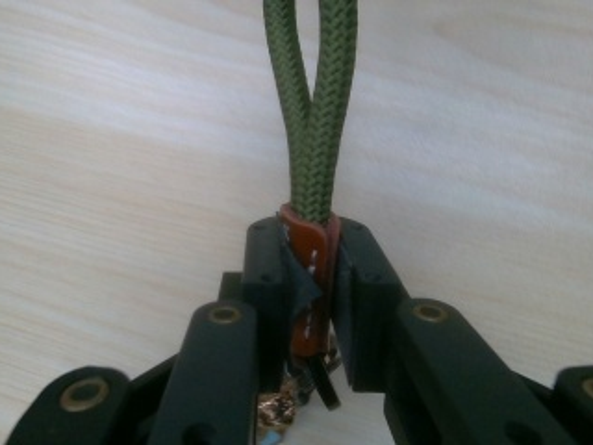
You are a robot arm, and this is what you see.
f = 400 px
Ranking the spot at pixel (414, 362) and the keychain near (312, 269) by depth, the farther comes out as the keychain near (312, 269).
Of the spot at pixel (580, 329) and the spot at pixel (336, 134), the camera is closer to the spot at pixel (336, 134).
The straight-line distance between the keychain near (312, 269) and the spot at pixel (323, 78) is 0.04 m.
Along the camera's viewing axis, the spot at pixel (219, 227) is 0.16 m out.
